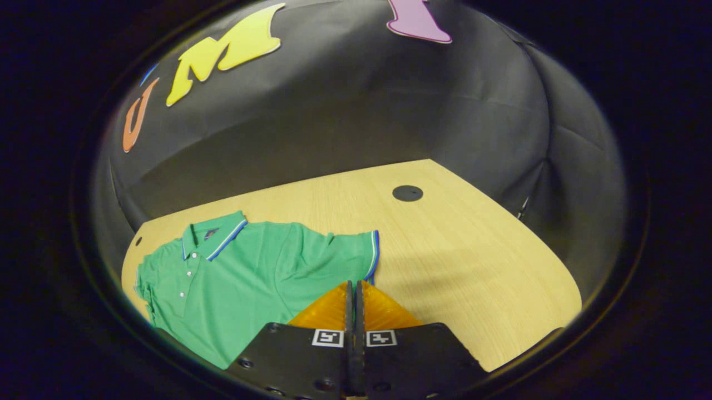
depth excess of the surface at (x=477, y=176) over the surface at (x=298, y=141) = 7 cm.
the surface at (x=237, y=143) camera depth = 28 cm.
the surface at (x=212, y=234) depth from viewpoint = 25 cm.
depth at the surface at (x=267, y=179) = 37 cm.
